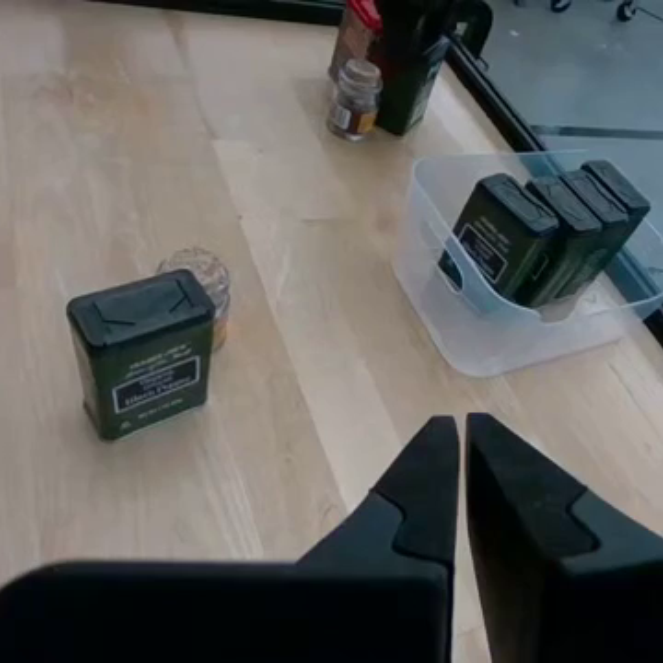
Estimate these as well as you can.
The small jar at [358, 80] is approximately 4 centimeters in width.
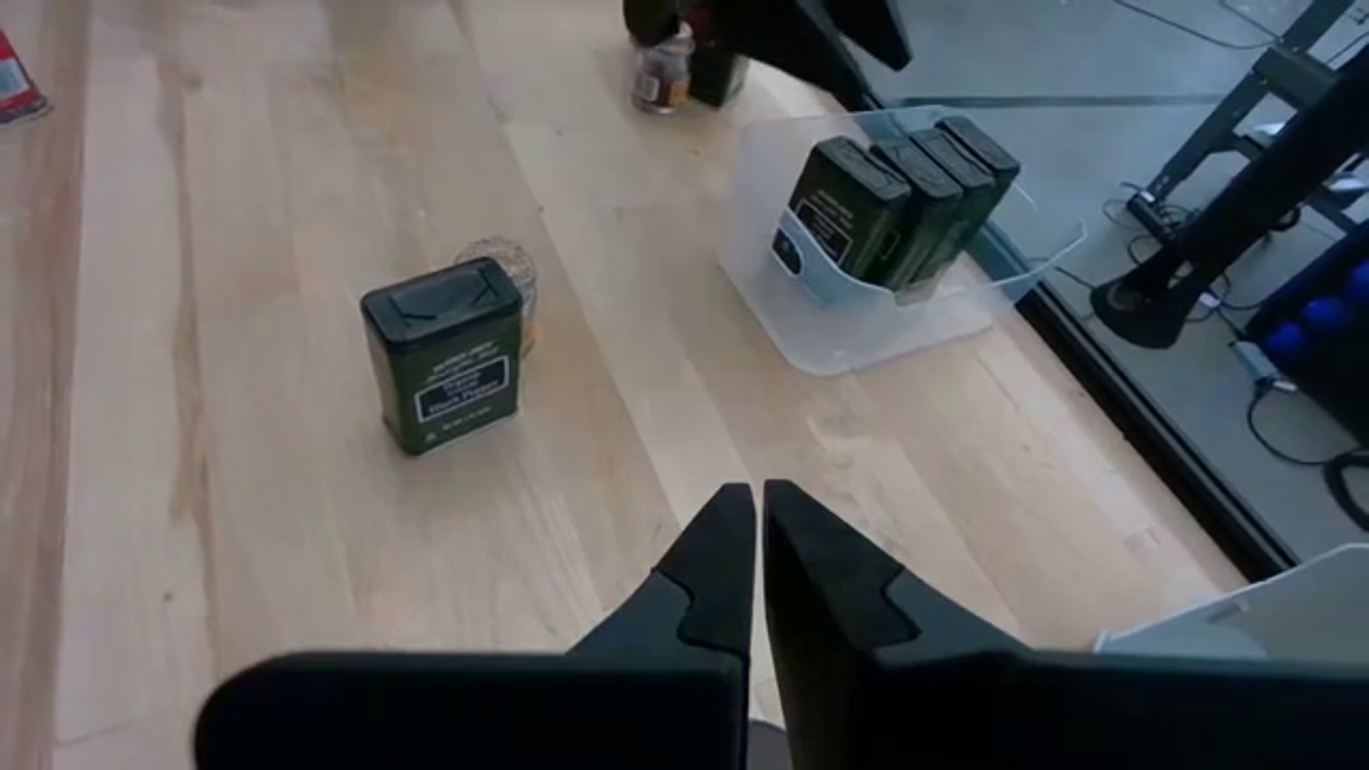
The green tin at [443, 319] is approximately 6 centimeters in width.
